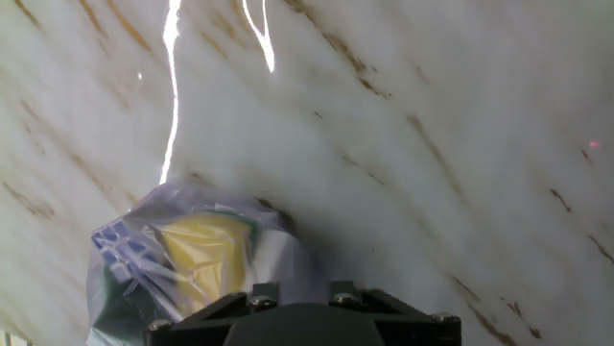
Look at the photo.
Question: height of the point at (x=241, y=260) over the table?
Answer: 71 millimetres

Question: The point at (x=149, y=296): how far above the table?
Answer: 73 millimetres

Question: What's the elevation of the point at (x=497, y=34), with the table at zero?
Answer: 0 millimetres

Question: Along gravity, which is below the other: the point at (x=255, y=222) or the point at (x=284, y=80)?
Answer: the point at (x=284, y=80)

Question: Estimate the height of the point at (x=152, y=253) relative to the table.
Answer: 66 millimetres

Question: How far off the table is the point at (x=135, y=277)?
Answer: 71 millimetres

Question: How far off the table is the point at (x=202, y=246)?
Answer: 70 millimetres

